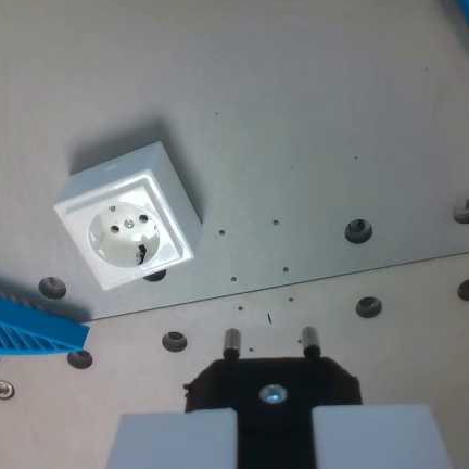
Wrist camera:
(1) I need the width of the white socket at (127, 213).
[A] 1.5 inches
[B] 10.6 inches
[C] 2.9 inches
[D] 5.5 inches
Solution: [C] 2.9 inches
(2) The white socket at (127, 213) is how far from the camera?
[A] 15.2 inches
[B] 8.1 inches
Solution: [A] 15.2 inches
